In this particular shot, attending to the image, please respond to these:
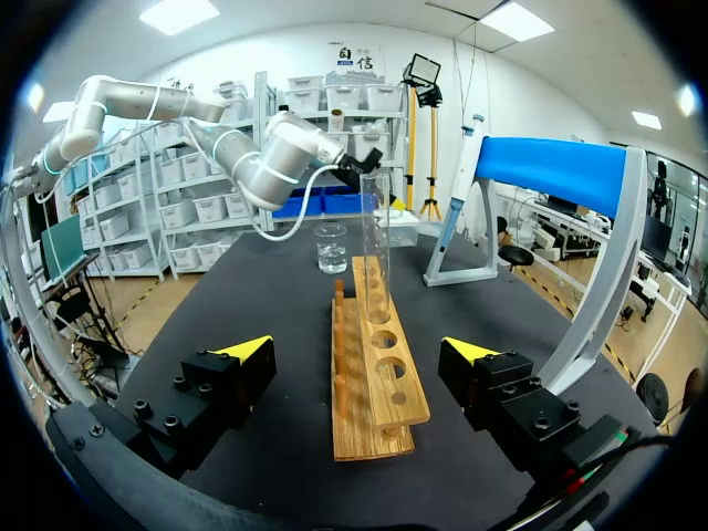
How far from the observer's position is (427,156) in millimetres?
2211

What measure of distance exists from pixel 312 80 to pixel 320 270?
5.970 feet

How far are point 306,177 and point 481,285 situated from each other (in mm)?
2188

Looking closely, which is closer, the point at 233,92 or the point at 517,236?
the point at 233,92

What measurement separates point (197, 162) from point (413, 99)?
1866 mm

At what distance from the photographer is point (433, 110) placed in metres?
1.69

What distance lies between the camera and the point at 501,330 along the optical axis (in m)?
0.29

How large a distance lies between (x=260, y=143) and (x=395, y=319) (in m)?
1.86

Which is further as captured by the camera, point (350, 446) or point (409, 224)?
point (409, 224)

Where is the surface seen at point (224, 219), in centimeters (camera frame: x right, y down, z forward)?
(-121.1, -35.6, 182.9)

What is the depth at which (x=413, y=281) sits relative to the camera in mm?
432

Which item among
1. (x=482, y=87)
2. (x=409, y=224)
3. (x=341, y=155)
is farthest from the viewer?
(x=482, y=87)

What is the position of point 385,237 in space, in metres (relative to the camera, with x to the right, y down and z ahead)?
(0.019, -0.016, 0.170)

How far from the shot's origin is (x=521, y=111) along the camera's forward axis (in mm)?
2045

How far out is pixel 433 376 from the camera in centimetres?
23.2

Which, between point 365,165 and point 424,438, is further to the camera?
point 365,165

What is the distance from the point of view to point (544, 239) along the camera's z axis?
212.9 centimetres

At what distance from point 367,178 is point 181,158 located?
7.414 ft

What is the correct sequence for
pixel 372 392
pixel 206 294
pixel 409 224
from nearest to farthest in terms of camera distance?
1. pixel 372 392
2. pixel 206 294
3. pixel 409 224

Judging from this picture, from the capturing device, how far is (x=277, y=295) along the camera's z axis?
1.291 feet

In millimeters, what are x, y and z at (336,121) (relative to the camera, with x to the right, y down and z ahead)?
(-156, -978, 1446)

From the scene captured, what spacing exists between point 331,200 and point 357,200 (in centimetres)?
20.8

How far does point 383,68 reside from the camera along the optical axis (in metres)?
1.80
